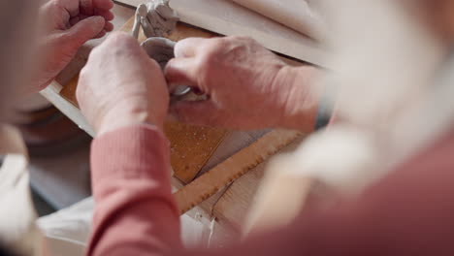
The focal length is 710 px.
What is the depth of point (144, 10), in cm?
100.1
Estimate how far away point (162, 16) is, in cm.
102.4
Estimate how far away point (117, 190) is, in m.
0.692
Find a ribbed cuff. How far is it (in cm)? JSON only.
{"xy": [130, 154], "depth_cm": 71.3}
